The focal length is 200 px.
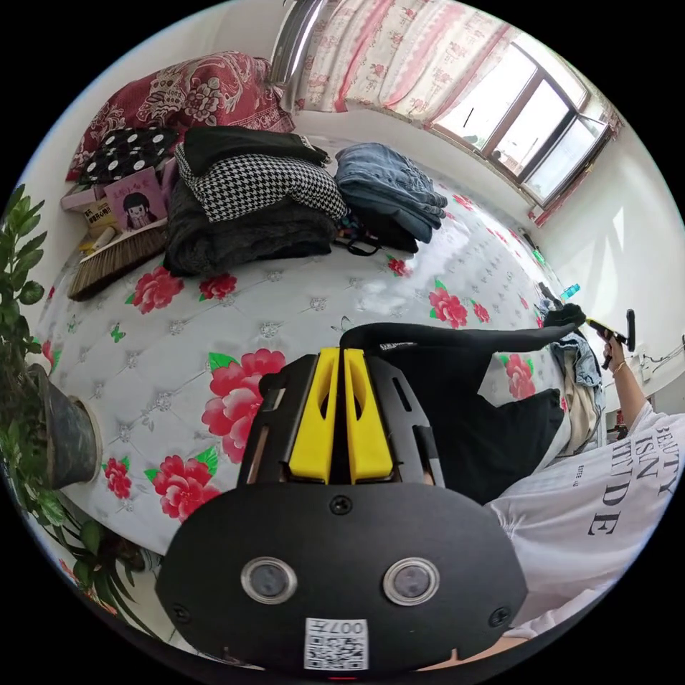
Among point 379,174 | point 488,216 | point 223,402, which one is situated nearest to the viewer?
point 223,402

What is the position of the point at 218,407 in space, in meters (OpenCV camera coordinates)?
(-0.207, 0.106, 0.289)

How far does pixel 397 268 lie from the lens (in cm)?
54.9

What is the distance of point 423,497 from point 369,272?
0.520 metres

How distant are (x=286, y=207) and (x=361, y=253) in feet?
0.791

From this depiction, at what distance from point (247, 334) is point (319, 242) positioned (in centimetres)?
28.0

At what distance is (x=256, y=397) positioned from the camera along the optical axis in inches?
12.35

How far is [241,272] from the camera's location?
0.406 meters

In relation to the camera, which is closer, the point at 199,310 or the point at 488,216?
the point at 199,310

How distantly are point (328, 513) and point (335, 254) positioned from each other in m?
0.541

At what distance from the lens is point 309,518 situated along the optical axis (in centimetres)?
4.1

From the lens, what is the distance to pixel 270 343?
0.358 meters

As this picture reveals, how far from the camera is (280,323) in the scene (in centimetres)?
38.1

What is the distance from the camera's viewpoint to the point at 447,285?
1.936 feet

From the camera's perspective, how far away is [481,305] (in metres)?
0.604

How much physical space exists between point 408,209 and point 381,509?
59.5cm

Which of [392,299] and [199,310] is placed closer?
[199,310]

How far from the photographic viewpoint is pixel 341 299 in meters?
0.446

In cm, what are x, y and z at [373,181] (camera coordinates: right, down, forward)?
(6.9, -36.9, 37.3)

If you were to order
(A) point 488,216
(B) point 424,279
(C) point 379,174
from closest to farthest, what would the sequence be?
(C) point 379,174
(B) point 424,279
(A) point 488,216

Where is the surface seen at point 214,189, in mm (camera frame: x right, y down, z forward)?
(-204, -244, 227)

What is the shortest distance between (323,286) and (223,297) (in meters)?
0.220

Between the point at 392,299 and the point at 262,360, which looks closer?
the point at 262,360
